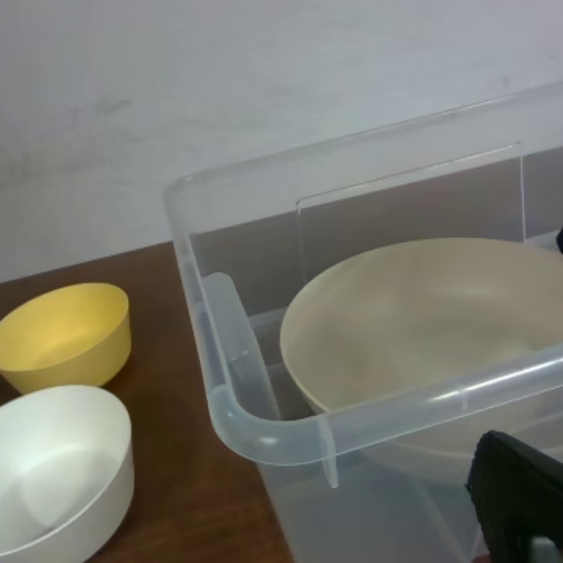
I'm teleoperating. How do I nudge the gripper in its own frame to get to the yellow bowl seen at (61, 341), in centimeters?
left by 15.3cm, down by 17.1cm, forward by 30.7cm
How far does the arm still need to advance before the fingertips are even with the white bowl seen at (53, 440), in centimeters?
18.7cm
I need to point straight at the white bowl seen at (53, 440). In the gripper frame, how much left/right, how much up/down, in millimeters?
left by 121mm, down by 172mm
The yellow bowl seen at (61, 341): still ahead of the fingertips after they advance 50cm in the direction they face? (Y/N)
N
